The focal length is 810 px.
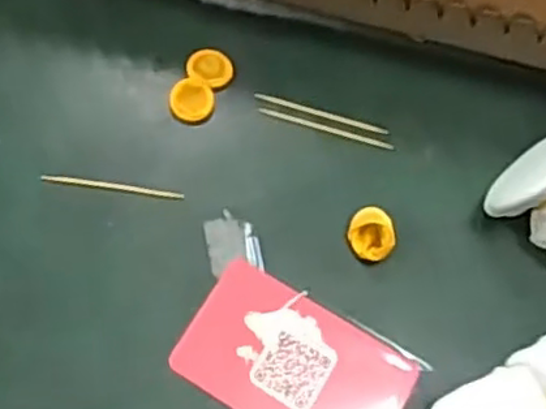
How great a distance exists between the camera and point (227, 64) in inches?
14.78

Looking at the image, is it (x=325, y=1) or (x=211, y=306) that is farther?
(x=325, y=1)

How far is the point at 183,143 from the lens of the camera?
1.177 feet

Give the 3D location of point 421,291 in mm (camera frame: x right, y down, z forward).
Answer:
(60, 35, 343)

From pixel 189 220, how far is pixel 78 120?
70 mm

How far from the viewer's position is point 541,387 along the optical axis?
25.3cm

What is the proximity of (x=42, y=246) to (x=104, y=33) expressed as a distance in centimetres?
11.0

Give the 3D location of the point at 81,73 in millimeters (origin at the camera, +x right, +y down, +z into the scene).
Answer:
(-89, -61, 365)

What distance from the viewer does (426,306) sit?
0.341 m

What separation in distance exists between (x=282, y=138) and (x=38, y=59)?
0.119 metres

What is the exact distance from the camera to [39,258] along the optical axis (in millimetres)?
327

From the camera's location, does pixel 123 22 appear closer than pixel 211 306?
No

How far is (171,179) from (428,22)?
0.132 metres

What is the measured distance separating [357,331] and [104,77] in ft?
0.523

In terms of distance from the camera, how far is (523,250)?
356 millimetres

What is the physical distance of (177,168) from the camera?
1.161 ft

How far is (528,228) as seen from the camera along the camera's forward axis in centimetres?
35.8

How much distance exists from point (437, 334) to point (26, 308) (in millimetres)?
165

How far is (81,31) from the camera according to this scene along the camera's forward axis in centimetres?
37.2

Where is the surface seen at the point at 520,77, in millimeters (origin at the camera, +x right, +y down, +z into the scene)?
(115, -61, 393)
